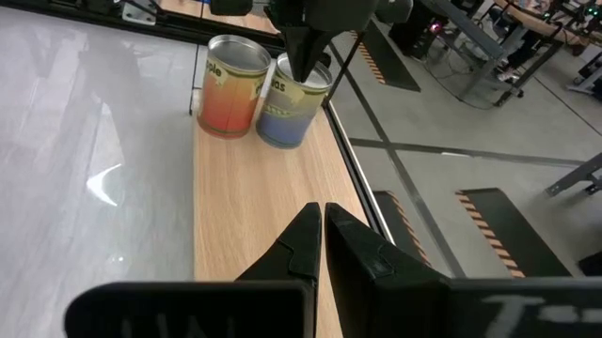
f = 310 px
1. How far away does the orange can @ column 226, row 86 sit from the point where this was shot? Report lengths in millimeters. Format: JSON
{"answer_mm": 317}
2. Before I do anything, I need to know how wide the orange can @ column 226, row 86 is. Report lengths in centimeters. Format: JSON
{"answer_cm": 6.2}
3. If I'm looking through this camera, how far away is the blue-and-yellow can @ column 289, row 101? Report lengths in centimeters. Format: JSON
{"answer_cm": 34.5}
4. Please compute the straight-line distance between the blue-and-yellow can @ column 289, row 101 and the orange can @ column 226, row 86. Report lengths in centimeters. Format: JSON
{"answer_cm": 7.0}
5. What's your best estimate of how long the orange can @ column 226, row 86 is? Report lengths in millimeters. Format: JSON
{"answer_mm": 113}
